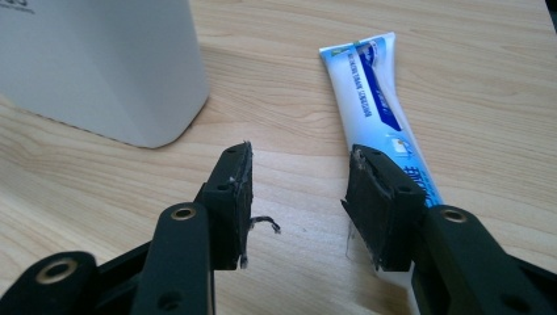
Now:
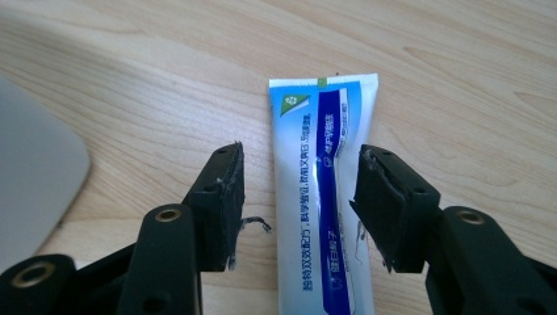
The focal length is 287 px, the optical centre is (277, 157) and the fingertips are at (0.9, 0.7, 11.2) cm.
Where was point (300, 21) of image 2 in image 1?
[334, 22]
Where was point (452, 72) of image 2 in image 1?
[449, 39]
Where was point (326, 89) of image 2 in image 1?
[360, 44]
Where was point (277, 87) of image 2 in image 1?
[326, 50]
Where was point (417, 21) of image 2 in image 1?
[416, 16]
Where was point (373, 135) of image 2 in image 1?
[398, 73]
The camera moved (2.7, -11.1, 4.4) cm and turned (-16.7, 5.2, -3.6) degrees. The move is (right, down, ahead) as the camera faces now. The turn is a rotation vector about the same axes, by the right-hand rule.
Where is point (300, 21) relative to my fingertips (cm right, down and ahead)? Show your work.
In image 1: (334, 22)
Lens distortion: small
Corrected for the turn = (334, 22) rotated by (16.7, -5.2, 3.6) degrees = (329, -92)
Disparity in y = -92 - 21 = -113 px
Pixels from centre = -92 - 157 = -249 px
Depth = (focal length * move down - pixels from centre * move ahead) / disparity = (287 * (-11.1) - (-249) * 4.4) / (-113) = (-3185.7 - (-1095.6)) / (-113) = -2090.1 / (-113) = 18.5 cm
Right of the camera = (x - centre x) * depth / focal length = (300 - 277) * 18.5 / 287 = 1.5 cm
Down from the camera = (y - centre y) * depth / focal length = (21 - 157) * 18.5 / 287 = -8.8 cm
From the fingertips = (right, down, depth) - fingertips = (1.5, -8.8, 18.5) - (0.9, 0.7, 11.2) = (0.6, -9.5, 7.3) cm
Between the fingers? no
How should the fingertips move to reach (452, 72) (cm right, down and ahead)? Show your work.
In image 1: (449, 39)
Lens distortion: small
Corrected for the turn = (449, 39) rotated by (16.7, -5.2, 3.6) degrees = (452, -52)
Disparity in y = -52 - 72 = -124 px
Pixels from centre = -52 - 157 = -209 px
Depth = (focal length * move down - pixels from centre * move ahead) / disparity = (287 * (-11.1) - (-209) * 4.4) / (-124) = (-3185.7 - (-919.6)) / (-124) = -2266.1 / (-124) = 18.3 cm
Right of the camera ≈ 11.3 cm
Down from the camera ≈ -5.5 cm
From the fingertips = (right, down, depth) - fingertips = (11.3, -5.5, 18.3) - (0.9, 0.7, 11.2) = (10.4, -6.2, 7.1) cm
Between the fingers? no
